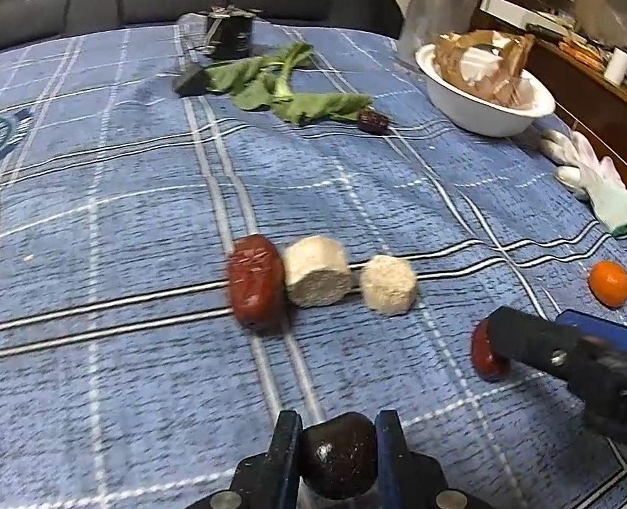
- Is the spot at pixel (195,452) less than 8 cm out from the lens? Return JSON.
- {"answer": false}
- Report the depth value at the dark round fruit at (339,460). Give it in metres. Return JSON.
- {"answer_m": 0.101}
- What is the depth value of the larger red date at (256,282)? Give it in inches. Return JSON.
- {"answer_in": 6.5}
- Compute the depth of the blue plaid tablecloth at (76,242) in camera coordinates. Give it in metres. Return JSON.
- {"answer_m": 0.194}
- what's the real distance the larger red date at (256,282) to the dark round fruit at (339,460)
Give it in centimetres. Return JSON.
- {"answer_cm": 8.4}
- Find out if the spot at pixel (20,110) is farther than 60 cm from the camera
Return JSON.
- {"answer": false}
